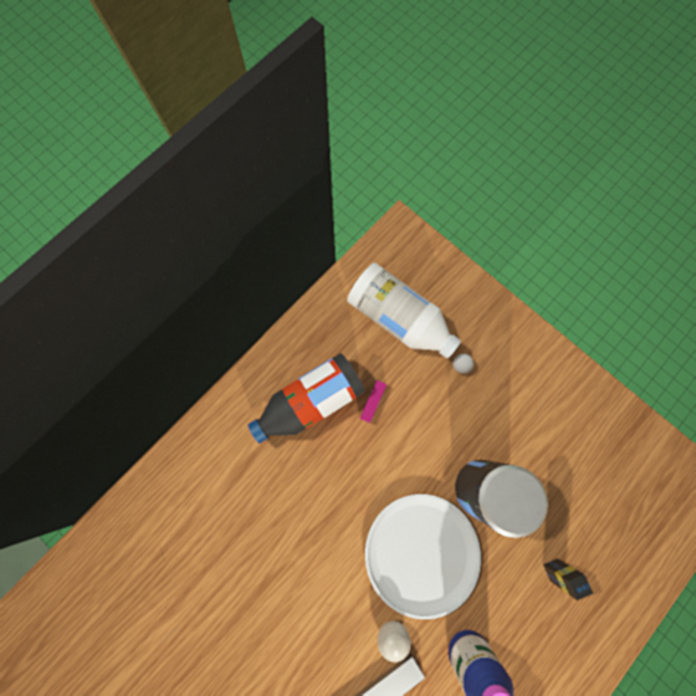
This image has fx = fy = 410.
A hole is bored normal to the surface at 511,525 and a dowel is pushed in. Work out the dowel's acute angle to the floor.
89°.
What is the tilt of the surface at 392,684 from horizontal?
1°.
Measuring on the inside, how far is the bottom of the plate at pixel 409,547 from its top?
0.009 m.
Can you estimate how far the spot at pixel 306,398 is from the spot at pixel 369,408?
0.093 m.
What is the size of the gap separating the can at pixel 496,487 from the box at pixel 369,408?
0.134 m.
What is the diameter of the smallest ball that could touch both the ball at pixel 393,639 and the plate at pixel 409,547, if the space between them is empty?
0.010 m.
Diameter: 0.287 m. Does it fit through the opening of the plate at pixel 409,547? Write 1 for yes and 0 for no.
0
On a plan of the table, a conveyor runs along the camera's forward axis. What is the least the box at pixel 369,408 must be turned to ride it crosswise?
65°.
